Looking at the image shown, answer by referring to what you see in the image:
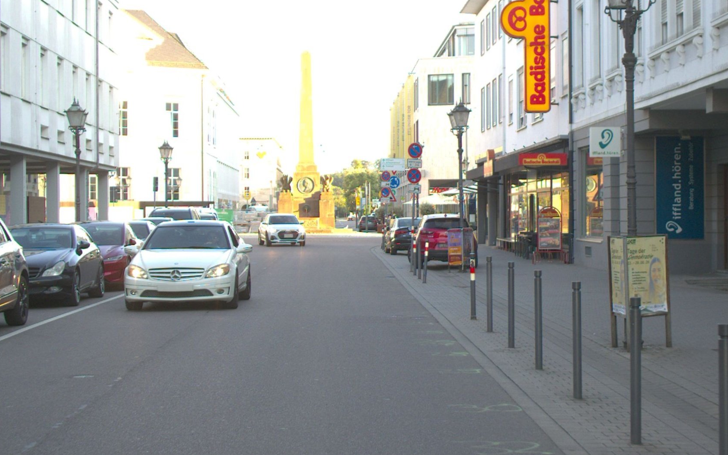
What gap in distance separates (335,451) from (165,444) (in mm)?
1132

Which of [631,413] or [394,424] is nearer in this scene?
[394,424]

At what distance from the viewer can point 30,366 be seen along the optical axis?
47.6ft

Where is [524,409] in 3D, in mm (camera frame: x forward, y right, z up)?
(11534, 1248, -1409)

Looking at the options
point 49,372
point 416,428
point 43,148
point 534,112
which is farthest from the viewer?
point 534,112

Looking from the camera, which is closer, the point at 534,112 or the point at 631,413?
the point at 631,413

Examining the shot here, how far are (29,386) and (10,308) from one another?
5.87m

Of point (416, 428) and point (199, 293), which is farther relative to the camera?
point (199, 293)

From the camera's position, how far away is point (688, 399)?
12.6 meters

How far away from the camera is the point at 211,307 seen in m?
23.0

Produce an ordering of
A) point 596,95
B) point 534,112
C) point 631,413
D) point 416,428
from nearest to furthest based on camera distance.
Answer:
point 416,428 → point 631,413 → point 596,95 → point 534,112

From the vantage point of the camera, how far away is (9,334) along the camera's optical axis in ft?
60.4

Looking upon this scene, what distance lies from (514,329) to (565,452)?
9791 millimetres

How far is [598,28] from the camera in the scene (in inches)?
1593

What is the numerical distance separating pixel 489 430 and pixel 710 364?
5301 mm

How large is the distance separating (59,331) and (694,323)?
8.45 meters

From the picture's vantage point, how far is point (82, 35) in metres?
57.7

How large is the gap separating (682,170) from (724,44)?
804 cm

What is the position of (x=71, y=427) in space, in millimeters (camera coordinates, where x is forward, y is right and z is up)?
(10299, -2036, -1380)

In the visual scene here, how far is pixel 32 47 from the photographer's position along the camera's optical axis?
48.7 metres

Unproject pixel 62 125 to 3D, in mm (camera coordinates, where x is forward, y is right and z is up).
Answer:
(54033, -10991, 3713)

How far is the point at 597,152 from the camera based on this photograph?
4194 cm

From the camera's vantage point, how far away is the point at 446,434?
1014 cm
